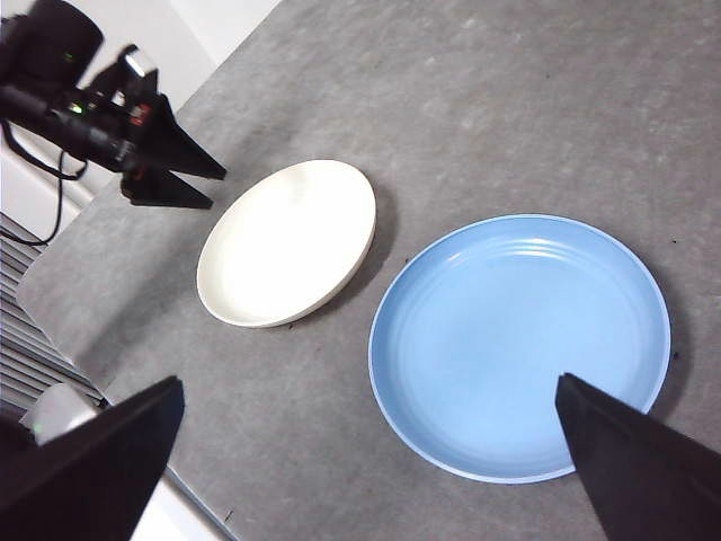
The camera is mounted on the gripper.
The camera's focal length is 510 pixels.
| approach-axis distance from the gripper tips to the blue plate at [518, 343] | 21 cm. |
| the blue plate at [518, 343] lateral displacement from the fingertips | Right 10 cm. |
| lateral move to align with the white plate at [287, 239] | Left 9 cm. |
